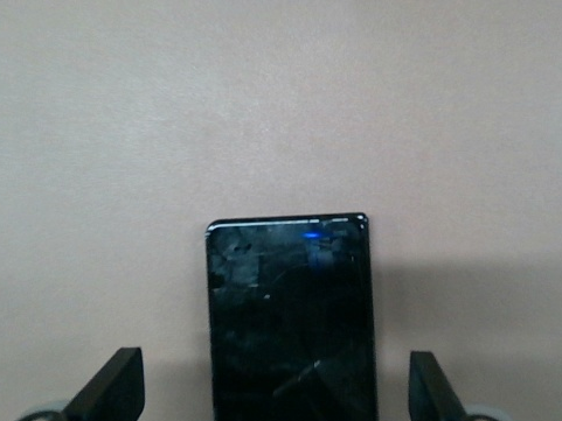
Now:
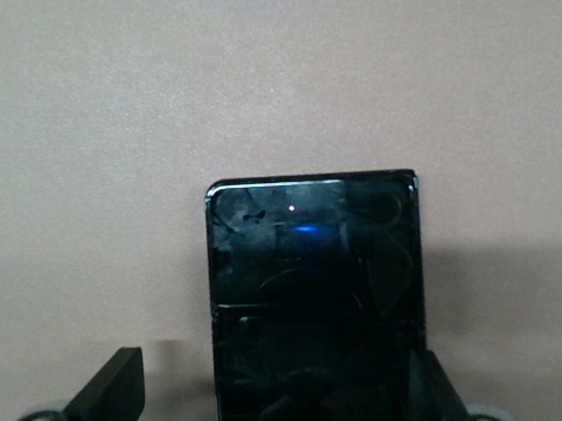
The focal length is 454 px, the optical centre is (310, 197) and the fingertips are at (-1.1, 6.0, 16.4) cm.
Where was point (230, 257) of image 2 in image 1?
[224, 279]
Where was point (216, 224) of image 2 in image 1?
[214, 254]
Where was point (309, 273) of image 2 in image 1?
[285, 292]
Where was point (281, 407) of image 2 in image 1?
[262, 395]
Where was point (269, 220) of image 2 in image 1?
[254, 251]
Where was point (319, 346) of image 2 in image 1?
[292, 348]
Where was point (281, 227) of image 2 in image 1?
[263, 257]
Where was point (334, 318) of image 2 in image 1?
[304, 326]
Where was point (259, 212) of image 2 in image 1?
[247, 245]
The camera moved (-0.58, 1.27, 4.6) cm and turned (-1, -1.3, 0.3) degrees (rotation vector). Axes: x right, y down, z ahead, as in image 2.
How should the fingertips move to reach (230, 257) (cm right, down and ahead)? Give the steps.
Match in image 1: (224, 279)
Lens distortion: small, but the parallax is too slight for a reliable depth
Estimated depth ~ 15.2 cm
Right of the camera = (x - centre x) * depth / focal length = (230 - 310) * 15.2 / 454 = -2.7 cm
Down from the camera = (y - centre y) * depth / focal length = (257 - 197) * 15.2 / 454 = 2.0 cm
From the fingertips = (right, down, depth) - fingertips = (-2.7, 2.0, 15.2) - (-1.1, 6.0, 16.4) = (-1.6, -4.0, -1.2) cm
Is that point where the fingertips would close? no
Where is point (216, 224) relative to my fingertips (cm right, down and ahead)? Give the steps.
Match in image 1: (214, 254)
Lens distortion: small
Corrected for the turn = (214, 254) rotated by (1, 1.3, -0.3) degrees = (225, 246)
Shift in y = 246 - 224 = 22 px
Pixels from centre = 246 - 197 = 49 px
Depth = (focal length * move down - pixels from centre * move ahead) / shift = (454 * 1.27 - 49 * 4.6) / 22 = (576.58 - 225.4) / 22 = 351.18 / 22 = 16.0 cm
Right of the camera = (x - centre x) * depth / focal length = (216 - 310) * 16.0 / 454 = -3.3 cm
Down from the camera = (y - centre y) * depth / focal length = (224 - 197) * 16.0 / 454 = 1.0 cm
From the fingertips = (right, down, depth) - fingertips = (-3.3, 1.0, 16.0) - (-1.1, 6.0, 16.4) = (-2.2, -5.0, -0.4) cm
Is that point where the fingertips would close? no
